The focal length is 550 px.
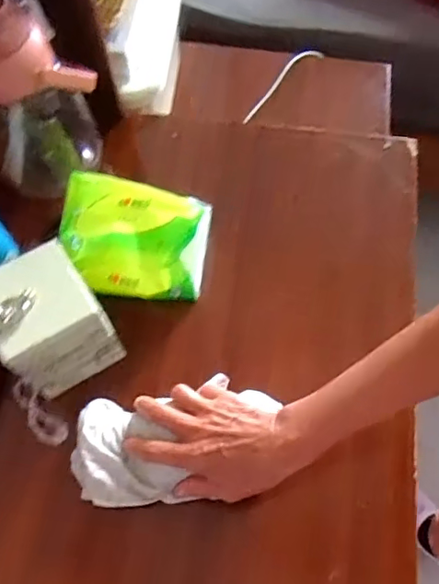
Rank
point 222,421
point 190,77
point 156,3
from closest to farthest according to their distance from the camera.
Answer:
point 222,421 < point 156,3 < point 190,77

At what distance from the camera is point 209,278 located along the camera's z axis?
61.2cm

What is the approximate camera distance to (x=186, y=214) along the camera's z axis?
21.29 inches

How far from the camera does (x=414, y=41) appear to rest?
40.82 inches

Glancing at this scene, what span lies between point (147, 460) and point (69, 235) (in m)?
0.225

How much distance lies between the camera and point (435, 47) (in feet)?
3.355

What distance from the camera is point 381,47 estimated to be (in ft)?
3.466

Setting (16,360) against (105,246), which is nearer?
(16,360)

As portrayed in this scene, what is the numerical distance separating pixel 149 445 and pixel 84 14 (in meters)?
0.412

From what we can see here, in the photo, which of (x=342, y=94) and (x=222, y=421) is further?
(x=342, y=94)

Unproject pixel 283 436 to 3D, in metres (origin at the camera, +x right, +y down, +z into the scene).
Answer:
(0.052, 0.115, 0.420)

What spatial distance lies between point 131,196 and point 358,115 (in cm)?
52.1

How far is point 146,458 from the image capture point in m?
0.462

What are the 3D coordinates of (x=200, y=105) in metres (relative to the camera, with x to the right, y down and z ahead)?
(-0.028, -0.330, 1.022)

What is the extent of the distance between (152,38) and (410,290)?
593 millimetres

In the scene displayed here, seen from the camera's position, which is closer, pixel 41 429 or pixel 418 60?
pixel 41 429

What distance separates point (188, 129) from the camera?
670 mm

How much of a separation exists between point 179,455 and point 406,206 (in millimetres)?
382

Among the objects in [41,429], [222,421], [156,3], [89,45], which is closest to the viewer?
[222,421]

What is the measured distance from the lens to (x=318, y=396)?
0.414 metres

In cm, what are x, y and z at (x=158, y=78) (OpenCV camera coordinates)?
(-9.7, -35.7, 97.7)

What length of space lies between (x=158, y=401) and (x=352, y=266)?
26.6cm

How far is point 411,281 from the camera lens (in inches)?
24.03
